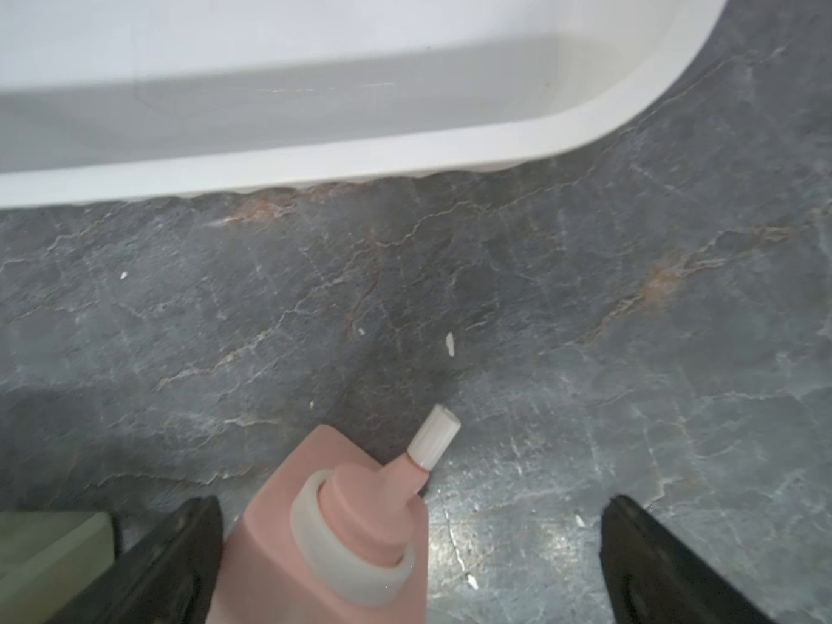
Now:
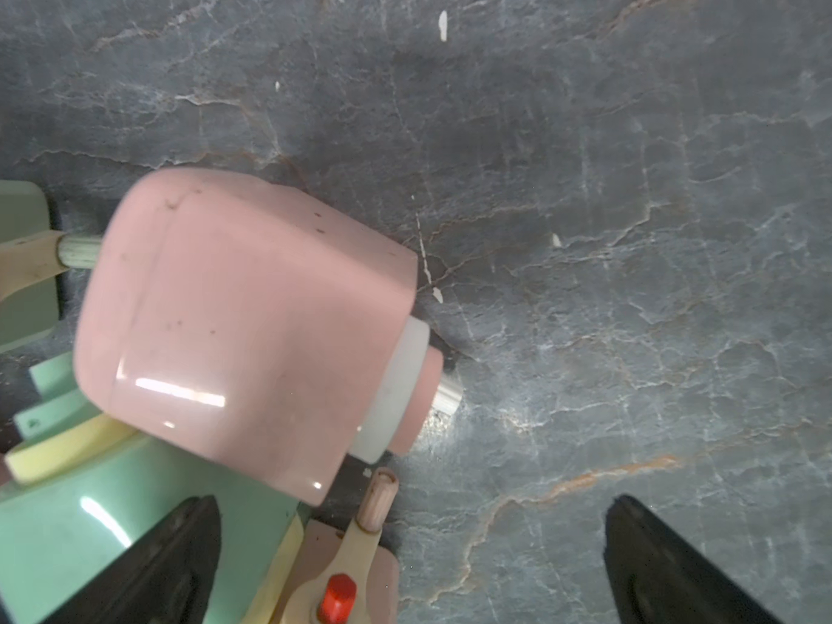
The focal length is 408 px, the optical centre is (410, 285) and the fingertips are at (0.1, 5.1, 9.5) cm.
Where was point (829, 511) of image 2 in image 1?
out of view
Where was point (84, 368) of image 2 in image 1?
out of view
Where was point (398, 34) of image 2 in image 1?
[412, 354]
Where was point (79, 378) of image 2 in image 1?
out of view
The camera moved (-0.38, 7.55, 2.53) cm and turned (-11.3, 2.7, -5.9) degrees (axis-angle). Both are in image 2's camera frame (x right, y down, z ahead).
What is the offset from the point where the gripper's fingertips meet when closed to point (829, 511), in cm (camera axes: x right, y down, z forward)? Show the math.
Same point in image 1: out of view, so can't triangulate
Depth ≈ 16.8 cm
Right of the camera ≈ 17.3 cm
Down from the camera ≈ 8.7 cm
Offset = (right, down, depth) − fingertips = (17.3, 8.7, 16.8) − (0.1, 5.1, 9.5) = (17.2, 3.6, 7.3) cm
Between the fingers? no
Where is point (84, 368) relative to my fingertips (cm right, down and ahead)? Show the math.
Same point in image 1: out of view, so can't triangulate
Depth ≈ 8.5 cm
Right of the camera = (x − centre x) × depth / focal length = (84 − 410) × 8.5 / 408 = -6.8 cm
Down from the camera = (y − centre y) × depth / focal length = (368 − 285) × 8.5 / 408 = 1.7 cm
Offset = (right, down, depth) − fingertips = (-6.8, 1.7, 8.5) − (0.1, 5.1, 9.5) = (-6.9, -3.4, -1.0) cm
Between the fingers? no
